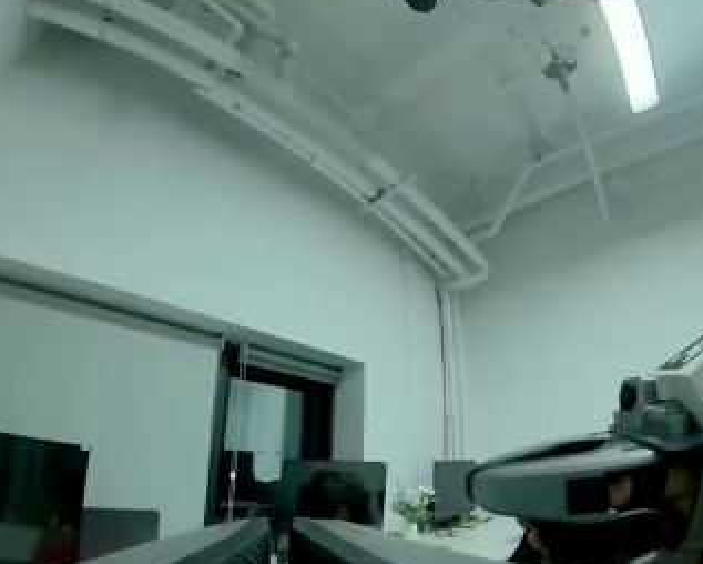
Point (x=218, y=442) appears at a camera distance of 1.35 m.
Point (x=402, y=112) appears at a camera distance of 2.63 m.
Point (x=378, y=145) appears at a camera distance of 2.82 m.
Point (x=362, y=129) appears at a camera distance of 2.68 m.
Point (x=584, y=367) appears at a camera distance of 2.49 m.
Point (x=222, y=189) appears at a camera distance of 1.73 m.
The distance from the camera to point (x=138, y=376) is 1.17 m.
